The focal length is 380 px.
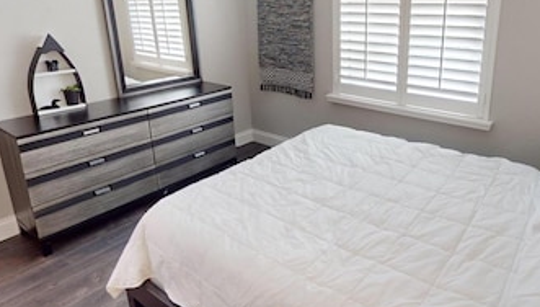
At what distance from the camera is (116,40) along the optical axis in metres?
3.02

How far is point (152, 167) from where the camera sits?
303 centimetres

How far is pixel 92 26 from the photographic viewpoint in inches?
116

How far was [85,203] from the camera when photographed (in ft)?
9.10

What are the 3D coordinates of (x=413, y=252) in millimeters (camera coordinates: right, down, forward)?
(539, 356, 1360)

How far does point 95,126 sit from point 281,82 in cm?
161

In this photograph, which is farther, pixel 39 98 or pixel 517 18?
pixel 39 98

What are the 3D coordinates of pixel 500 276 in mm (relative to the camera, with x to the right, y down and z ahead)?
(761, 402, 1171)

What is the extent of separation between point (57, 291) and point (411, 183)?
199 centimetres

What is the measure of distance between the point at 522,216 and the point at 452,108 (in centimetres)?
126

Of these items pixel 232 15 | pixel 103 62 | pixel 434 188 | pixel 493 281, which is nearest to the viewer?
pixel 493 281

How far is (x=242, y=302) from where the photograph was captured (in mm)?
1436

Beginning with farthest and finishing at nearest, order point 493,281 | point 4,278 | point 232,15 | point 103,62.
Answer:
point 232,15, point 103,62, point 4,278, point 493,281

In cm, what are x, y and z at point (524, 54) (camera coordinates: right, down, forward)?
(163, -62, 207)

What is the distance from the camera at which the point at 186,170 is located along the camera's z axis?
3260 millimetres

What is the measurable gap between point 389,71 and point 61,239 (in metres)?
2.51

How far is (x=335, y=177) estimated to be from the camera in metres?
1.99

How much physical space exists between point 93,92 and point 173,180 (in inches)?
34.7

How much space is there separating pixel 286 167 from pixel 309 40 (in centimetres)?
154

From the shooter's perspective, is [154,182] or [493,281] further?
[154,182]

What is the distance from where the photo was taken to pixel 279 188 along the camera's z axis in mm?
1922

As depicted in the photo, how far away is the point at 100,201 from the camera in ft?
9.32

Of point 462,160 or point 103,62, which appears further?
point 103,62
